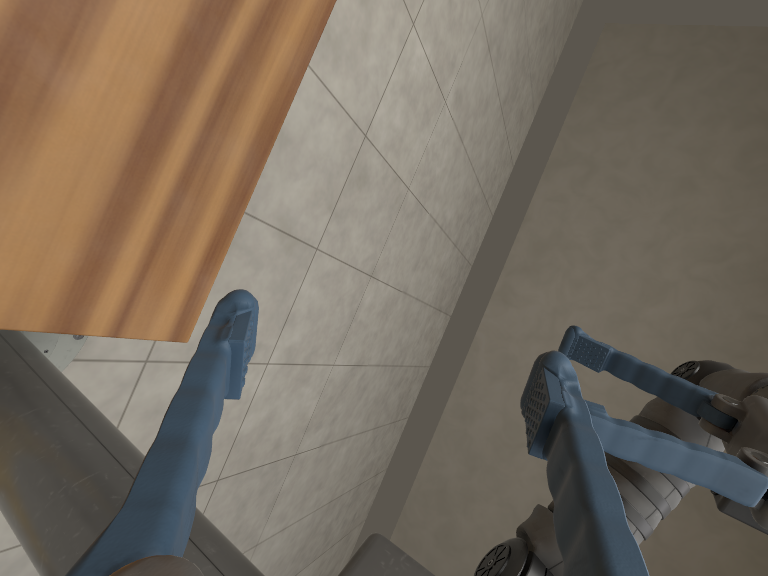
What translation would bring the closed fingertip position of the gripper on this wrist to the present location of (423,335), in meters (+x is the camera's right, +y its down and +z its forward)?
(0.372, 0.424, 3.409)

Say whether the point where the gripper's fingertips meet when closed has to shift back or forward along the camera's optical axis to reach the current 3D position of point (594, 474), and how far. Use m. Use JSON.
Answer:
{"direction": "back", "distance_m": 0.069}

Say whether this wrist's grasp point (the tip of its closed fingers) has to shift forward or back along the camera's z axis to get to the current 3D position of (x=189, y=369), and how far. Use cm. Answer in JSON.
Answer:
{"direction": "back", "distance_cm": 6.0}

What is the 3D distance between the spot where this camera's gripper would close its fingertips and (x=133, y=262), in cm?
23.6

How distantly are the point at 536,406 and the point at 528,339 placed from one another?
18.026 feet

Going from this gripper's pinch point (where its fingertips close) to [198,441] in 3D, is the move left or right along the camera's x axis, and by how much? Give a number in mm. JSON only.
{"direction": "left", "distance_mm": 50}

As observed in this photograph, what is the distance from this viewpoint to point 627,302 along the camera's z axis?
484.3cm

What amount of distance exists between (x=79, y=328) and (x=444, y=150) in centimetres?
260.5

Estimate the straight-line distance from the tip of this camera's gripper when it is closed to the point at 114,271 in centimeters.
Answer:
23.7

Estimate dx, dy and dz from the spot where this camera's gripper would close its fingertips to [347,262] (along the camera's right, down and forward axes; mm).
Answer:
(-206, -170, 1901)

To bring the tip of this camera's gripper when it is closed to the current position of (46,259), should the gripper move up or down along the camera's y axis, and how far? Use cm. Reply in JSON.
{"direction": "up", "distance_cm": 4.7}

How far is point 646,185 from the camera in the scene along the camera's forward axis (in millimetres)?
5014

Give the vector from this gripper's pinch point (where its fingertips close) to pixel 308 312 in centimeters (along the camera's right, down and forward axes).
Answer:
(-39.3, 9.7, 176.0)

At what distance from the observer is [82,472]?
47.4cm

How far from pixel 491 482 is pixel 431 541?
47.78 inches

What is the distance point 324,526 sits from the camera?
3142 millimetres

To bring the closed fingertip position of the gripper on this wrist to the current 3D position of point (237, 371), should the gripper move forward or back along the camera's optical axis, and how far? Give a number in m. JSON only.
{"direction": "back", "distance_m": 0.038}

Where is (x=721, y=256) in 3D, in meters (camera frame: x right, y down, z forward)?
(4.071, -0.380, 4.539)

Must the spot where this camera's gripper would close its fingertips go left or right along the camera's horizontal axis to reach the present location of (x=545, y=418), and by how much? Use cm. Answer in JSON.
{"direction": "right", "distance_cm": 5.4}

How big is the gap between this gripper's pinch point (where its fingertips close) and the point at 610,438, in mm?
160
